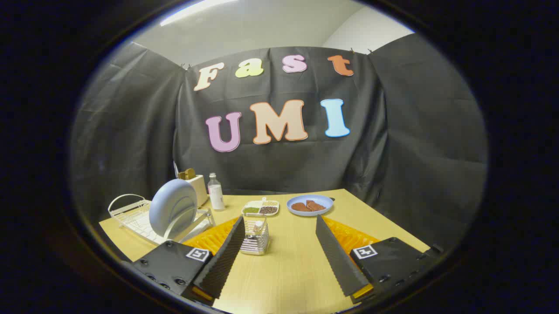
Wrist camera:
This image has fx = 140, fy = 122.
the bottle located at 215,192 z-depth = 58.3 cm
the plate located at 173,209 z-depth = 24.1 cm
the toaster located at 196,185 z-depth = 62.2 cm
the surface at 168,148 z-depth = 87.0 cm
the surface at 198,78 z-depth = 91.0 cm
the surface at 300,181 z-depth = 95.9 cm
